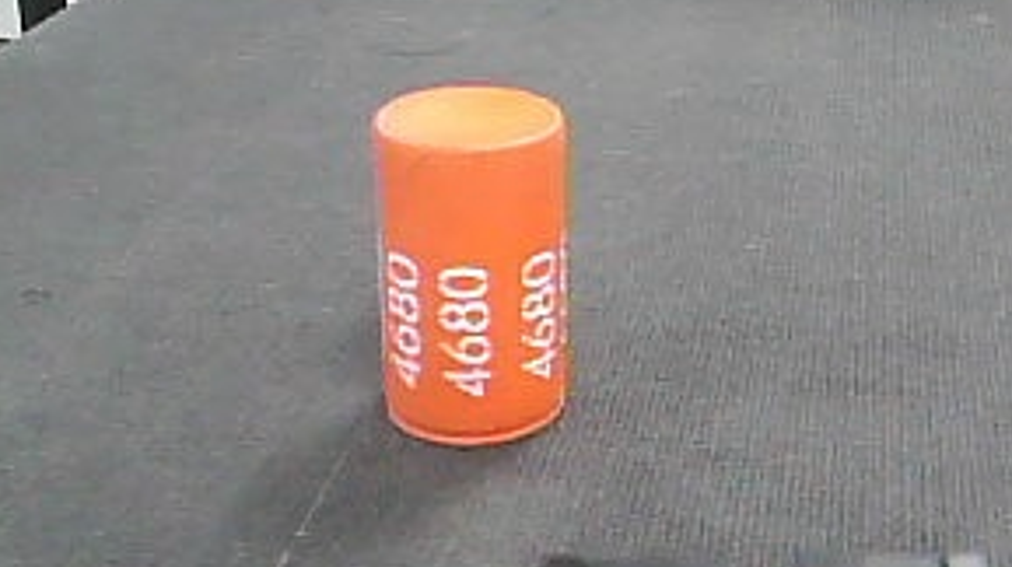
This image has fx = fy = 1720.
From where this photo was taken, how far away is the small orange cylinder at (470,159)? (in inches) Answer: 15.5 in
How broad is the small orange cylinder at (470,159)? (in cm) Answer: 4.3 cm
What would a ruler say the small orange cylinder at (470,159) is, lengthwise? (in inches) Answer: 3.4 in
